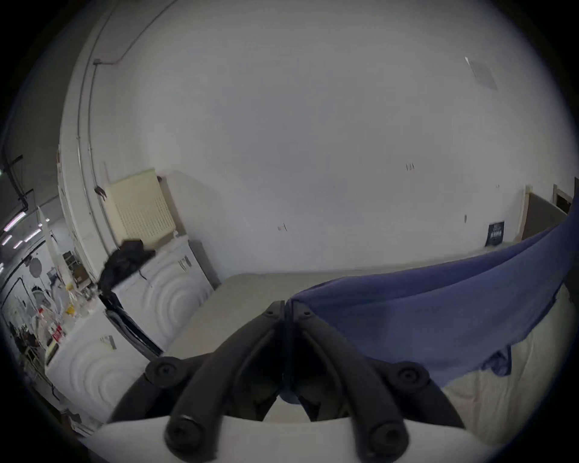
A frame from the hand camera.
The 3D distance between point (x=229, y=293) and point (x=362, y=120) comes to 105.9 cm.
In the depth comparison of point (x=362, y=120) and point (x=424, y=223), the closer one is point (x=362, y=120).
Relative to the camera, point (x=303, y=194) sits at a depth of 77.1 cm.
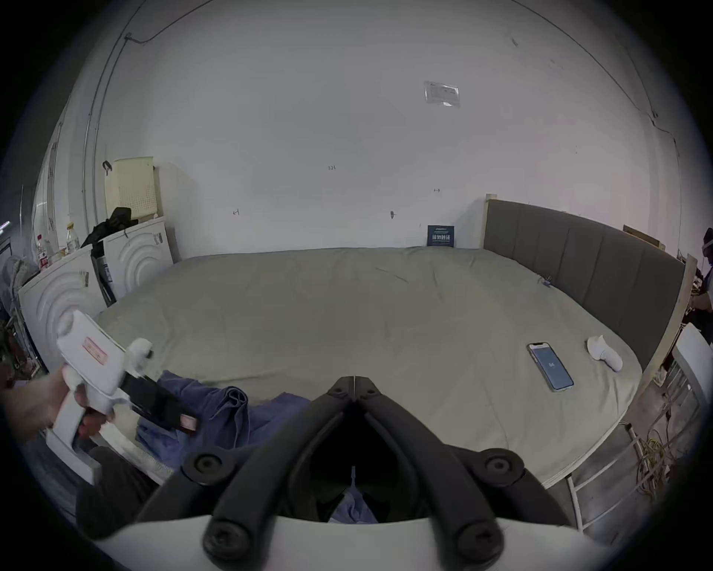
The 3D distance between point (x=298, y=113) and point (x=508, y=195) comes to 141.2 cm.
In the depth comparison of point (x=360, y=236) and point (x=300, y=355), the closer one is point (x=300, y=355).
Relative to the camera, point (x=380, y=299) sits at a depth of 60.3 cm.
